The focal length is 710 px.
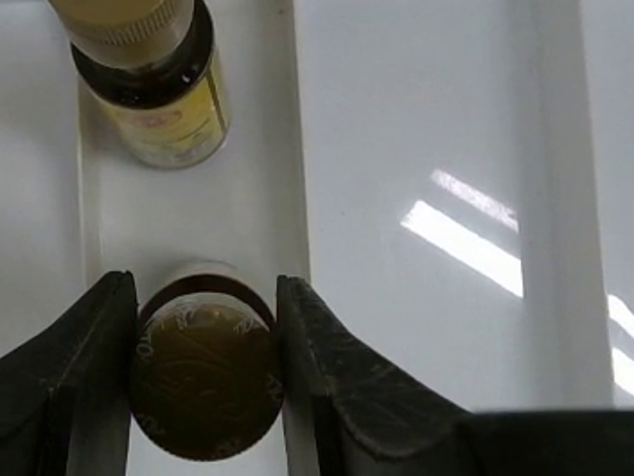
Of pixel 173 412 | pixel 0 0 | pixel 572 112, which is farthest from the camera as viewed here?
pixel 572 112

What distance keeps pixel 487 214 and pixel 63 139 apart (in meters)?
0.172

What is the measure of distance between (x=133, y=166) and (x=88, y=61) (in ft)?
0.358

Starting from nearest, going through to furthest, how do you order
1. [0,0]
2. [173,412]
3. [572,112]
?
[173,412] < [0,0] < [572,112]

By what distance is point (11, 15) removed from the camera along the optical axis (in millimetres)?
268

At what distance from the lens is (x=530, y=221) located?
11.49 inches

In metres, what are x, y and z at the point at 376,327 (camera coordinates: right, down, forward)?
(0.022, 0.035, 0.283)

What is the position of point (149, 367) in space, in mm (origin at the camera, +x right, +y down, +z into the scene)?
(-30, 23, 122)

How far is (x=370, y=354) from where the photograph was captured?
3.97 inches

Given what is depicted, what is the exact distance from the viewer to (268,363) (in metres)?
0.126

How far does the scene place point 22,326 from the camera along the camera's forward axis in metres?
0.265

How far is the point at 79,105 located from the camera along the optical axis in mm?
264

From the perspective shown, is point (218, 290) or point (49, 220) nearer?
point (218, 290)

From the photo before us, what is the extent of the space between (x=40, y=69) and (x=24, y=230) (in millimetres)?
65

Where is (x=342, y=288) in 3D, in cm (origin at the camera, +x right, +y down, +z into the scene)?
(0.9, 2.0, 28.2)

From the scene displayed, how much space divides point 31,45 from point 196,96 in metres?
0.124

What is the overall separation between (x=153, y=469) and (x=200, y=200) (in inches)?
4.20

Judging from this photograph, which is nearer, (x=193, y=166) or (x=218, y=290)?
(x=218, y=290)

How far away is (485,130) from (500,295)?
0.066m

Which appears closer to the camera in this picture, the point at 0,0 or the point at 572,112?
the point at 0,0

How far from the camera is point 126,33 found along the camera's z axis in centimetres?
13.4

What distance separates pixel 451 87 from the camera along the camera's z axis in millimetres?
290

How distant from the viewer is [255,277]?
0.909ft
